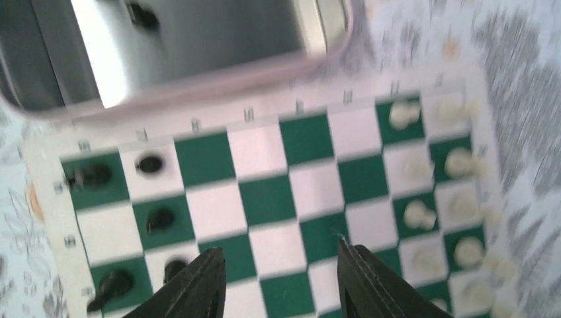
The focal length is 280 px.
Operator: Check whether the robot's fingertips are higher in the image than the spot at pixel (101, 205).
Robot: no
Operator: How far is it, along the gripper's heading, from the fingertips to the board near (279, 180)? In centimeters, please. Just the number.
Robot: 10.8
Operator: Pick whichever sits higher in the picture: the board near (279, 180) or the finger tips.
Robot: the board near (279, 180)
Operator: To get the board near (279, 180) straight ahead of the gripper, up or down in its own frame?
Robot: down
